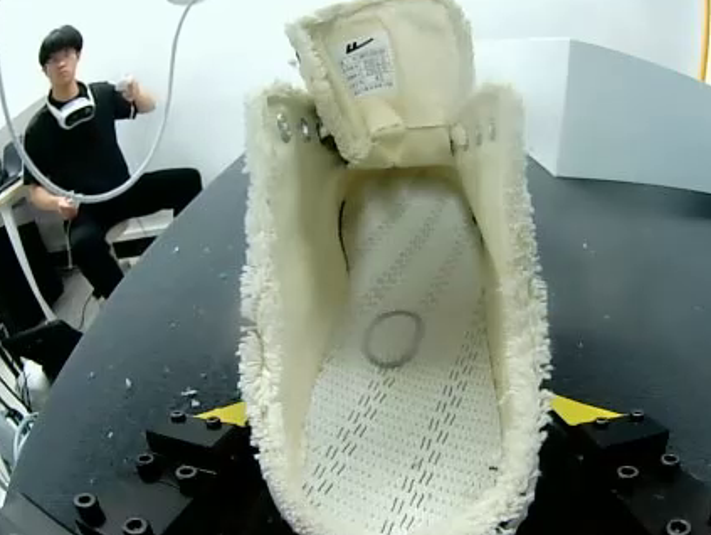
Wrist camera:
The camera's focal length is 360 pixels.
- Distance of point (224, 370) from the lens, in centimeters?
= 14.2
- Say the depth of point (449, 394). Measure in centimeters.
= 10.9
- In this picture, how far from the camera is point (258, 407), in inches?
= 3.1
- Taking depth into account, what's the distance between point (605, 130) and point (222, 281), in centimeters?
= 35.9
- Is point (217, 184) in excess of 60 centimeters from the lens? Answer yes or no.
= no
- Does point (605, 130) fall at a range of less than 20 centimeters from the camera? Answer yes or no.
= no
